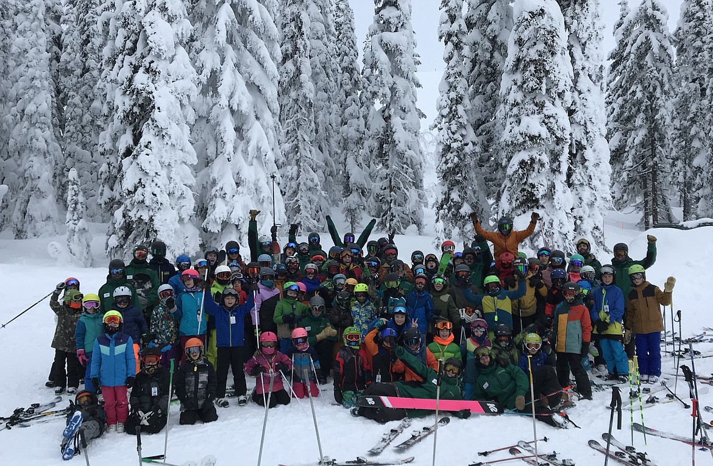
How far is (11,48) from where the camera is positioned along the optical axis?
2692 cm

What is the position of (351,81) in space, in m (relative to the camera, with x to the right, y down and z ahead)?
(-0.28, -9.29, 31.62)

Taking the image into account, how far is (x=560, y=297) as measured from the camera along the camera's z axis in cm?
896

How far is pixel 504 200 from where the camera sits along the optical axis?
49.2 feet

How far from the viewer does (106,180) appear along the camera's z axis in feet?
72.9

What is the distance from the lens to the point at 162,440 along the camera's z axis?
6516 mm

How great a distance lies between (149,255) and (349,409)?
11.1 metres

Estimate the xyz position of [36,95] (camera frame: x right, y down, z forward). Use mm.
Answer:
(-15961, -6877, 25688)

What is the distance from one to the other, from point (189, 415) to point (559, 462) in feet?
15.6

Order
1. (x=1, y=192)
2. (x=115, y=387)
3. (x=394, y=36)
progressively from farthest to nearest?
1. (x=1, y=192)
2. (x=394, y=36)
3. (x=115, y=387)

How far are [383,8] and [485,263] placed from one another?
54.4 ft

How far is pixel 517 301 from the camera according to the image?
29.8ft

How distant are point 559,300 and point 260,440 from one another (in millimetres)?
5571

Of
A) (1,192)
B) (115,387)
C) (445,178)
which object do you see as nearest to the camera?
(115,387)

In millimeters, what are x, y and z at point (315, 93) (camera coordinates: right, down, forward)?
(-2391, -8113, 29906)

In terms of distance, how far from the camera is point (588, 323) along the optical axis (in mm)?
8195

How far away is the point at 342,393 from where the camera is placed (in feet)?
25.7

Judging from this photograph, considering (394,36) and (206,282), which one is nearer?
(206,282)

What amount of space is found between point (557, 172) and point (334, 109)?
19.2 meters

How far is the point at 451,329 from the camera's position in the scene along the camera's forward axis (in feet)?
28.1

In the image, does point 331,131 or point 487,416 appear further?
point 331,131

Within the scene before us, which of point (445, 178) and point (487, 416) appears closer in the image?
point (487, 416)

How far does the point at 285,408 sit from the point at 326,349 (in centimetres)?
141
